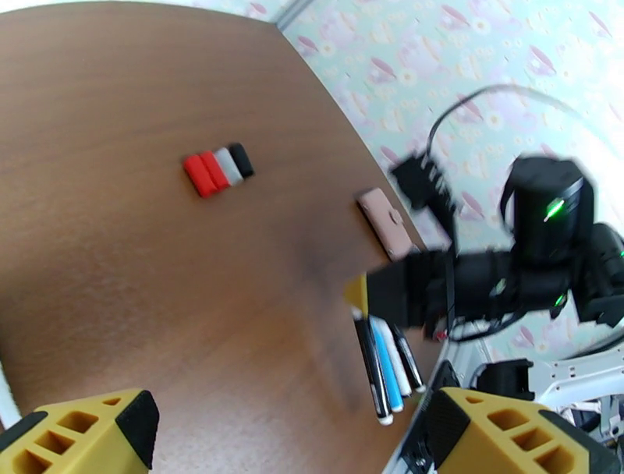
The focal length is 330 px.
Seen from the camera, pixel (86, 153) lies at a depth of 0.220 m.
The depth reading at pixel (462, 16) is 0.441 m.
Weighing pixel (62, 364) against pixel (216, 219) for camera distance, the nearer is pixel (62, 364).
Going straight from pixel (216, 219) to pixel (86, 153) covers 0.133 m.
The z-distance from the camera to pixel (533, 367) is 0.299 m.
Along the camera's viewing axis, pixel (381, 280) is 0.247 m out.
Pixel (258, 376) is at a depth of 0.251 m.
